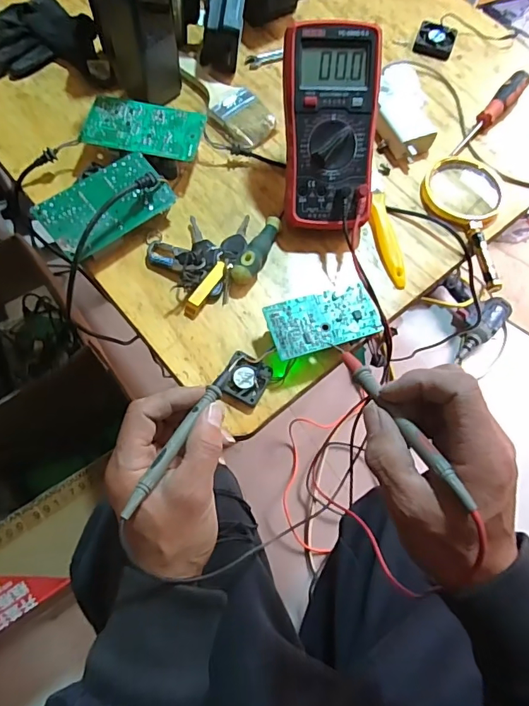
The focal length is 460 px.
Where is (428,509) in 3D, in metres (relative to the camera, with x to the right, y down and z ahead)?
(0.091, 0.087, 0.257)

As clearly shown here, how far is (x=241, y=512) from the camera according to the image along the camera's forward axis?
39.8 cm

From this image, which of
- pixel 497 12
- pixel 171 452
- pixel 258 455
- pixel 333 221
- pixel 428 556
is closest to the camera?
pixel 428 556

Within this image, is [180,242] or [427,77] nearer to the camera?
[180,242]

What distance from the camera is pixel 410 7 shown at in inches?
25.09

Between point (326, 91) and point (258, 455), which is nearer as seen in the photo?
point (326, 91)

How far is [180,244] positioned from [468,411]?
1.089 ft

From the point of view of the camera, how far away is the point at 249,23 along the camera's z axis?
600mm

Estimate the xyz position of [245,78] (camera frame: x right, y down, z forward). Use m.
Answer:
(-0.024, -0.338, 0.571)

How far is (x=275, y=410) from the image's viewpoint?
420mm

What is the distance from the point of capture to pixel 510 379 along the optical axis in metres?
1.024

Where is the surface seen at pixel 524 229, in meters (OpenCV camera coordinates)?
(0.640, -0.304, 1.141)

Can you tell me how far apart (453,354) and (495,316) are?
4.79 inches

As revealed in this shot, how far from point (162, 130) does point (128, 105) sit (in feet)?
0.168

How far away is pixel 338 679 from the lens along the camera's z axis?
0.421 m

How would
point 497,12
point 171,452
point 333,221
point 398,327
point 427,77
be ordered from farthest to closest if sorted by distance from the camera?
point 497,12 → point 398,327 → point 427,77 → point 333,221 → point 171,452

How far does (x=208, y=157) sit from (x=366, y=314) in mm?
264

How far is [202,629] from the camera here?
31.8cm

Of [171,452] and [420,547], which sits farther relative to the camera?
[171,452]

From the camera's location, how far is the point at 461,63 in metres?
0.604

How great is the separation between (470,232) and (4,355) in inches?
33.07

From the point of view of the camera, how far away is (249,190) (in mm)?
507

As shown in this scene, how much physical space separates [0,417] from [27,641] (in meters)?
0.441
